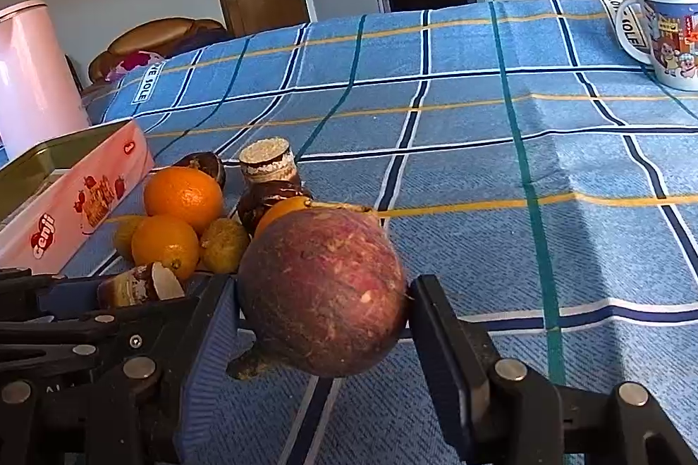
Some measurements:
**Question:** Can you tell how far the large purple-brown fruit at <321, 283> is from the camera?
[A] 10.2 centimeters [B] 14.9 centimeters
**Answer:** A

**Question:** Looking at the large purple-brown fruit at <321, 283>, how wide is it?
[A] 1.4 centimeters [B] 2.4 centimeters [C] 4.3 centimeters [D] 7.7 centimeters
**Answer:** C

